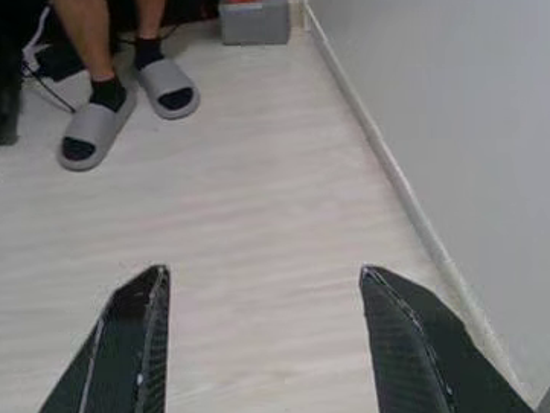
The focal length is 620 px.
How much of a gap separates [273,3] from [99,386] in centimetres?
150.0

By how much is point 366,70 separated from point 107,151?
0.560 metres

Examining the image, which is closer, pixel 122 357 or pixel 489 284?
pixel 122 357

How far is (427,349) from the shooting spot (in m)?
0.085

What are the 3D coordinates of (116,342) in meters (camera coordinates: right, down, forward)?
(-0.022, 0.019, 0.084)

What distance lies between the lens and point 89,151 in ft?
4.149

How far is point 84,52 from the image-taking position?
4.032ft

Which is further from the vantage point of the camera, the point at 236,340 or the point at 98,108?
the point at 98,108

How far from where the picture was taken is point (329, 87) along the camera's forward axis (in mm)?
1416

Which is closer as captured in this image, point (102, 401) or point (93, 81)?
point (102, 401)

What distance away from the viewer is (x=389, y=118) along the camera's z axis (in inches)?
42.70

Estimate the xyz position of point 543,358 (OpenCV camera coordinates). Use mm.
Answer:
(303, 174, 737)

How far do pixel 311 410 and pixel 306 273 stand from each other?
241 mm

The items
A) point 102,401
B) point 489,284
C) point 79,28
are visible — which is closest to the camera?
point 102,401

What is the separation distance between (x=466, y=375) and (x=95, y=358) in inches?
1.90

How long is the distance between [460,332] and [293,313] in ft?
2.970

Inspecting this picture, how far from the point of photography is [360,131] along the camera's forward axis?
1.292 meters

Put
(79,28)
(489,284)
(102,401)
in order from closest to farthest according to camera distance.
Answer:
(102,401) → (489,284) → (79,28)

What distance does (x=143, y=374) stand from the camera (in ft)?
0.261

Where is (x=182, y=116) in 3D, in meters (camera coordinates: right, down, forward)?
(-0.209, -0.200, 1.377)

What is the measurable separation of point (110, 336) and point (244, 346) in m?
0.880

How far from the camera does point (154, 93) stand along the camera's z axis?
1384 mm

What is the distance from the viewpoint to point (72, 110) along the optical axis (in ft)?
4.676
